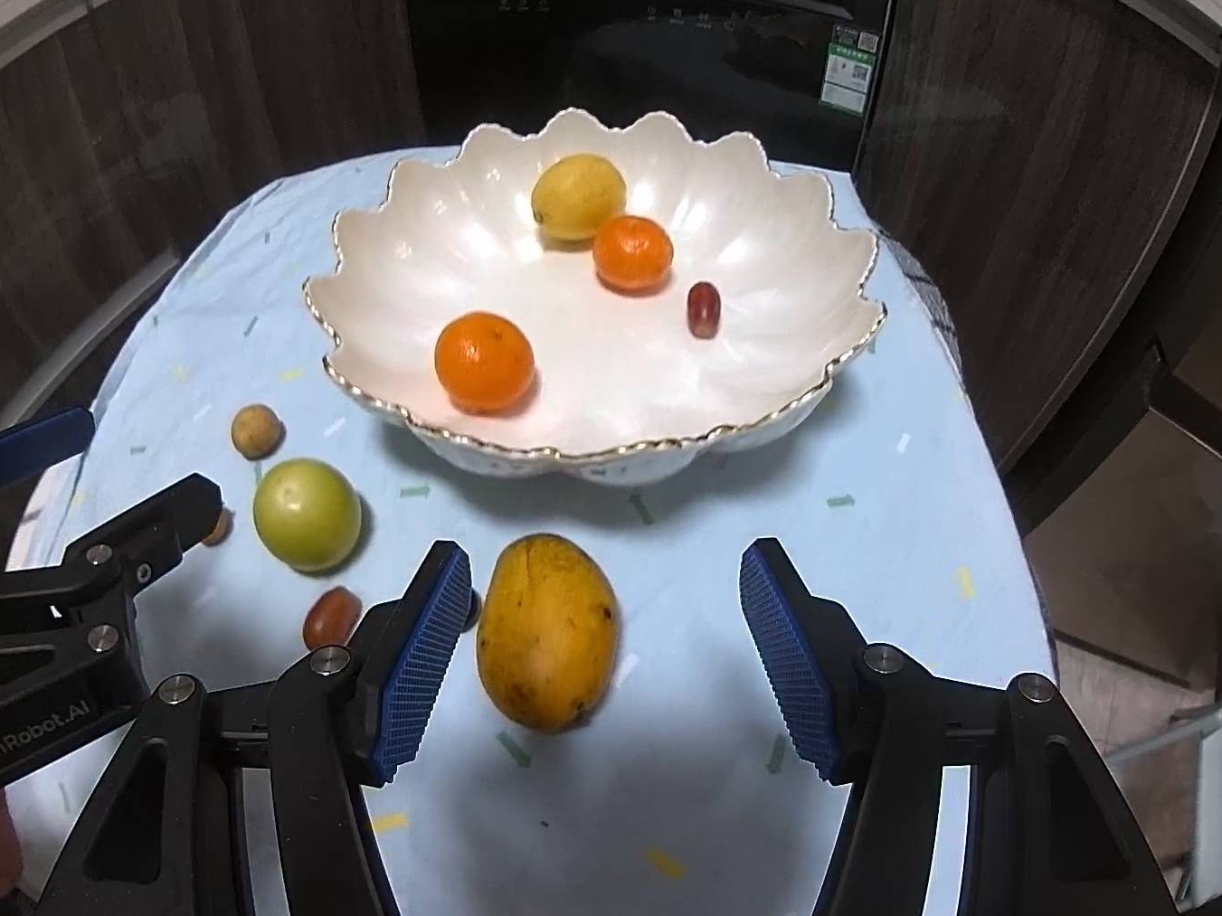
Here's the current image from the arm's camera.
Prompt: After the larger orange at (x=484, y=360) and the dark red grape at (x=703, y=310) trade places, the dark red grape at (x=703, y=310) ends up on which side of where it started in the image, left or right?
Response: Left.

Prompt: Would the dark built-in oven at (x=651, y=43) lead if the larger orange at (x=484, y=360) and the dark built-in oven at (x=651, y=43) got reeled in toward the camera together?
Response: No.

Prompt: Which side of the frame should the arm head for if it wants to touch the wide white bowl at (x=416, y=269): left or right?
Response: Left.

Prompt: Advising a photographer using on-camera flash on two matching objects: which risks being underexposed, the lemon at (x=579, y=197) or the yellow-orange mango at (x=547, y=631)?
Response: The lemon.

